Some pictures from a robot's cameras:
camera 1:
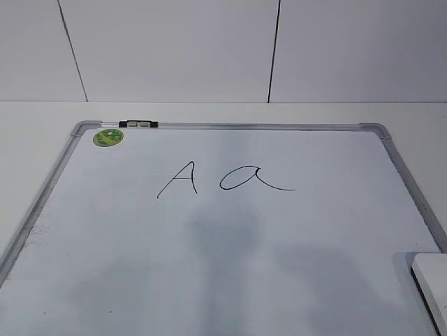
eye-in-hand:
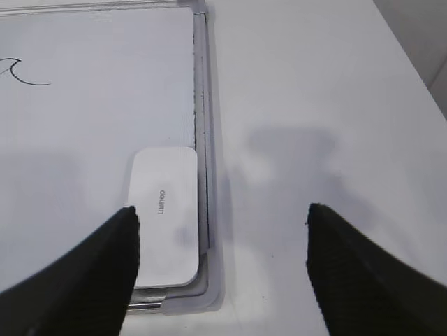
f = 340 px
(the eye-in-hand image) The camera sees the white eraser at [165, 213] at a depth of 285 millimetres.
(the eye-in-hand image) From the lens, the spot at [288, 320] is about 277 millimetres away.
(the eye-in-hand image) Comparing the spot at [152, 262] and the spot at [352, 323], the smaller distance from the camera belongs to the spot at [352, 323].
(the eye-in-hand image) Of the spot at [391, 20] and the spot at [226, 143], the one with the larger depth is the spot at [391, 20].
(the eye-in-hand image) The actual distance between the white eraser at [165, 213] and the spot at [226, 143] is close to 124 millimetres.
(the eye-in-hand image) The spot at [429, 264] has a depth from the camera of 300 millimetres.
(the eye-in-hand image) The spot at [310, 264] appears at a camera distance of 116 millimetres.
